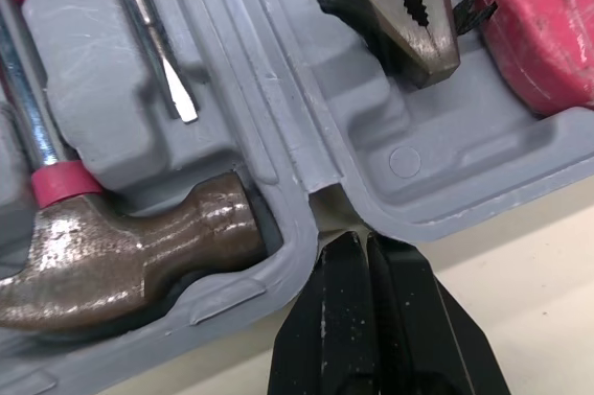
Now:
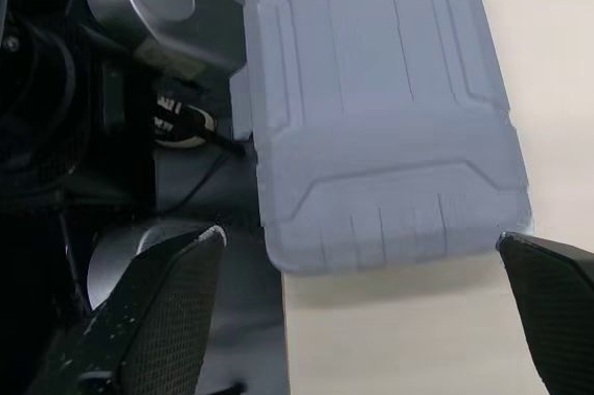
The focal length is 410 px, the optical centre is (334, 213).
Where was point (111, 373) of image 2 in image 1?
on the gripper
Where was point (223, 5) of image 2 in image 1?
out of view
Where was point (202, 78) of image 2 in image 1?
out of view
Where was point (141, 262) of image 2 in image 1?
on the gripper
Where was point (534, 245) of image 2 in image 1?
on the gripper
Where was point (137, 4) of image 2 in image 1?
out of view
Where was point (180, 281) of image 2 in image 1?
on the gripper
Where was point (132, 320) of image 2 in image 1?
on the gripper
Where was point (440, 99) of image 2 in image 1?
out of view
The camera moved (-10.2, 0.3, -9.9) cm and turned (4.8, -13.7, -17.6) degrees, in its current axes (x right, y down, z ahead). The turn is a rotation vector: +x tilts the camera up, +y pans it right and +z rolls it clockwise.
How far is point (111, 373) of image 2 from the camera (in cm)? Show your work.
Match in image 1: it moves with the camera, so can't triangulate
Estimated depth ≈ 5.3 cm
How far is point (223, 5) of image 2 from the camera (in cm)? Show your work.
Match in image 1: out of view, so can't triangulate
Estimated depth ≈ 38.1 cm
